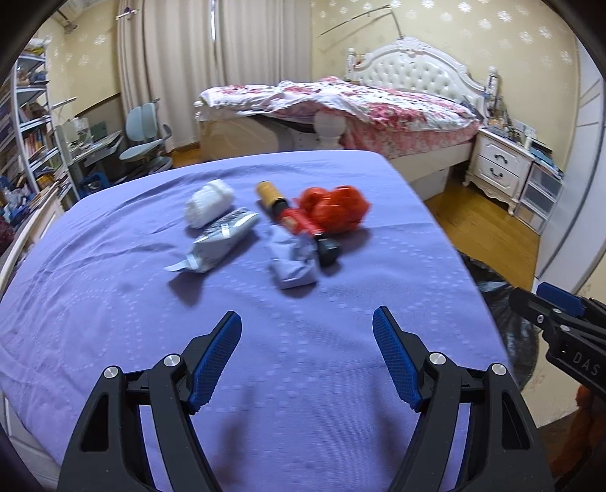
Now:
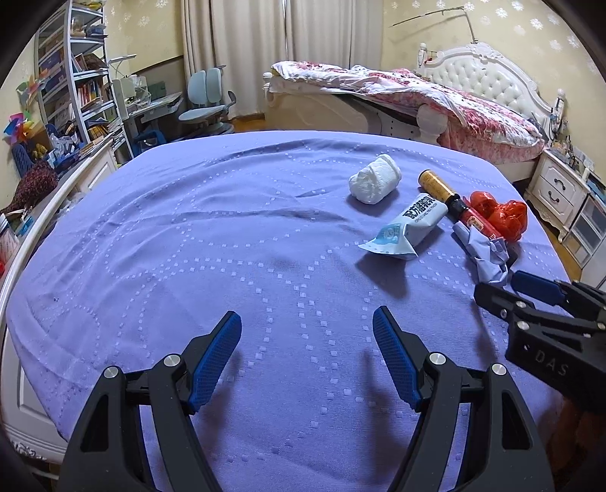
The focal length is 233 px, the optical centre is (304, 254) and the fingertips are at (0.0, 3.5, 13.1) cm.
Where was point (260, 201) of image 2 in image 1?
[128, 241]
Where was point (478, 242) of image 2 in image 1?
[277, 242]
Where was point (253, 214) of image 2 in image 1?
[121, 253]
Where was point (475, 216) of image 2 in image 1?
[292, 215]
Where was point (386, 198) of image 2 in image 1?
[219, 219]
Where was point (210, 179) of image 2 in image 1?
[106, 228]
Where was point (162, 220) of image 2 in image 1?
[74, 266]
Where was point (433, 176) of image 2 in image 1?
[266, 186]
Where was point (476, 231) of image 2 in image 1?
[280, 232]
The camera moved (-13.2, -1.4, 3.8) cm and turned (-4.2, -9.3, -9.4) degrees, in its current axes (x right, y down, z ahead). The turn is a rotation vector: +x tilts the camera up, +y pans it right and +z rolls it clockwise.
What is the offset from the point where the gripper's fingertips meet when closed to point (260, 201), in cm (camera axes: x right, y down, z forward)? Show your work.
Match in image 1: (128, 241)
Lens distortion: too large to triangulate
Depth ≈ 22.6 cm
Right of the camera ≈ -4.4 cm
Down from the camera ≈ -5.3 cm
Offset = (right, down, depth) - fingertips = (-4.4, -5.3, 22.6) - (0.0, 3.5, 13.1) = (-4.4, -8.8, 9.5) cm
Between the fingers? no
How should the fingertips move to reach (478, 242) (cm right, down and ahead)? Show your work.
Match in image 1: (277, 242)
Lens distortion: too large to triangulate
Depth ≈ 15.3 cm
Right of the camera ≈ 14.3 cm
Down from the camera ≈ -1.0 cm
Offset = (right, down, depth) - fingertips = (14.3, -1.0, 15.3) - (0.0, 3.5, 13.1) = (14.3, -4.5, 2.2) cm
Between the fingers? no
